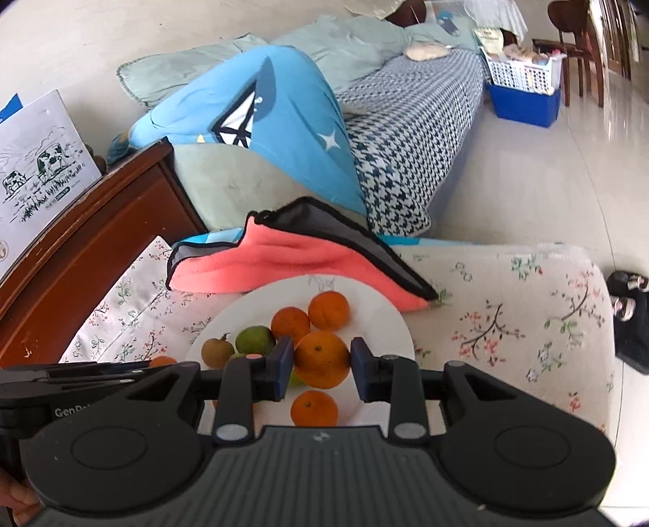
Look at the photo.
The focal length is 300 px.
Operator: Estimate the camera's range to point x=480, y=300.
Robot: 8.7 in
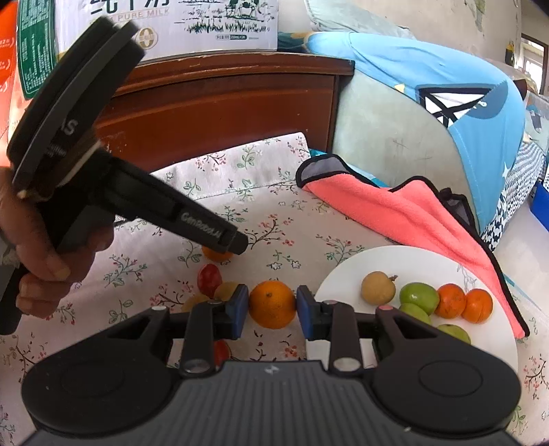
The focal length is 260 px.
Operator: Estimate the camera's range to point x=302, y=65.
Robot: 12.4 in
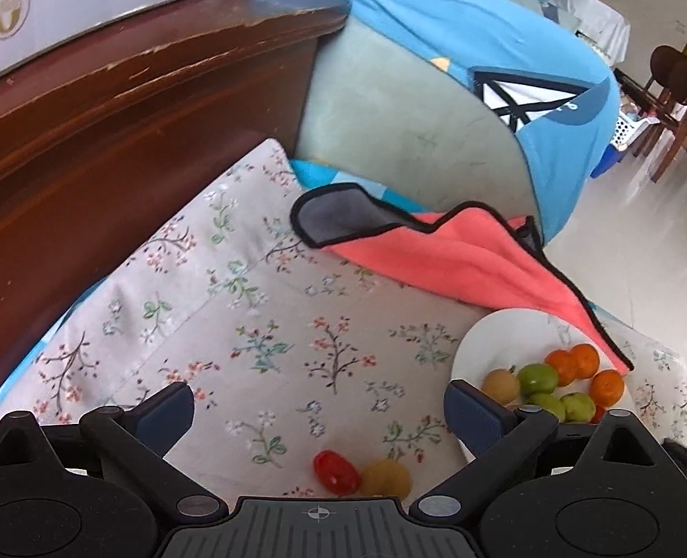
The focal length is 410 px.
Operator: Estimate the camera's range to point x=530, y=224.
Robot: 15.8 in
